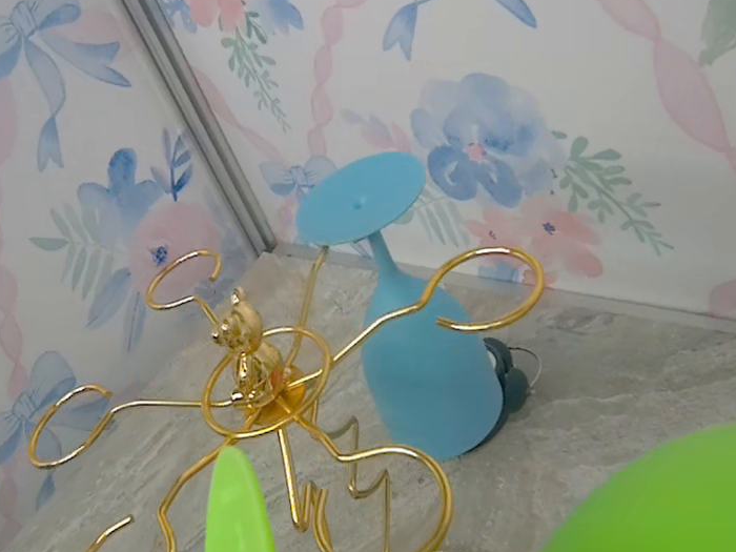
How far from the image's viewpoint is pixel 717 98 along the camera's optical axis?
55.9 centimetres

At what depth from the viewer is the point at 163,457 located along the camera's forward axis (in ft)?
2.49

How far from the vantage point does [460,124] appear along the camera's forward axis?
709 millimetres

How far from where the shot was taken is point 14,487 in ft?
2.60

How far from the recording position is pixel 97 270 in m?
0.85

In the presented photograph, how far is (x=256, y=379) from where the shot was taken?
1.055 feet

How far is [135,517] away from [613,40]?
0.60 meters

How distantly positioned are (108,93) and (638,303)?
2.066 feet

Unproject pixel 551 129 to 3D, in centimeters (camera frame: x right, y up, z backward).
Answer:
(15.4, 11.6, -65.7)

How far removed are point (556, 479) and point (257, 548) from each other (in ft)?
1.70

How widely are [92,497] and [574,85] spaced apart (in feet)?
2.04

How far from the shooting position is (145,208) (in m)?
0.90

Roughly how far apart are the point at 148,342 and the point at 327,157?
0.33 meters

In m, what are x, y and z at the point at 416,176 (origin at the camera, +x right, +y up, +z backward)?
(0.022, 0.048, -0.390)

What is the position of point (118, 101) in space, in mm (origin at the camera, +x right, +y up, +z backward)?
(-311, 196, -854)

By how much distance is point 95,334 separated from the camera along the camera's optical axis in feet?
2.83

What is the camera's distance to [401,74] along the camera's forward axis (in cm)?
71.5
